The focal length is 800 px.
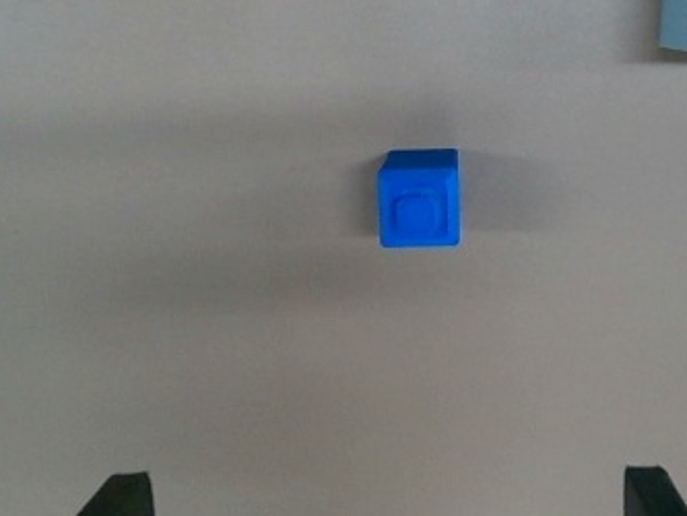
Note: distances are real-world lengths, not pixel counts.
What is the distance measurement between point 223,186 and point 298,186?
4.9 centimetres

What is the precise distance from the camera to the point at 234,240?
545mm

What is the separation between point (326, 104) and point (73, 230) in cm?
19.3

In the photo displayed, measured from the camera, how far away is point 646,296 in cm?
51.5

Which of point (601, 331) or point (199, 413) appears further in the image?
point (199, 413)

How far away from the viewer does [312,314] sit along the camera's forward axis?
0.553 m

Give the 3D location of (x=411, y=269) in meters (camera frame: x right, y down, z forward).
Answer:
(0.046, 0.007, 0.533)

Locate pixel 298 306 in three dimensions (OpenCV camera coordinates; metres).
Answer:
(-0.029, 0.032, 0.553)

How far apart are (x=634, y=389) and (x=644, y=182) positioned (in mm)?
146

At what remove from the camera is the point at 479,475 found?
57.2 cm

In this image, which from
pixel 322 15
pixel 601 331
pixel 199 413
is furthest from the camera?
pixel 199 413

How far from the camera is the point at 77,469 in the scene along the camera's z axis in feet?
2.018

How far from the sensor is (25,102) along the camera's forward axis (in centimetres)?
53.6

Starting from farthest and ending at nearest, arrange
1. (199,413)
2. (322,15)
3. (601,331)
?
(199,413) > (601,331) > (322,15)

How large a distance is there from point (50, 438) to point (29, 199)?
176 mm

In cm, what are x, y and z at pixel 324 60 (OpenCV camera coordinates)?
(-1.1, -12.5, 50.0)

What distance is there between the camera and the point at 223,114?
20.48 inches

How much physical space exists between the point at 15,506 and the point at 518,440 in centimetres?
37.2

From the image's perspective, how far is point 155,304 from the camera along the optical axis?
1.861ft

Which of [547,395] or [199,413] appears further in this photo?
[199,413]

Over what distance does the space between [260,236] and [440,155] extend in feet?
0.448

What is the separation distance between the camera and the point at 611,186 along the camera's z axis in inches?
19.56

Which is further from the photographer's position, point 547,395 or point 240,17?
point 547,395
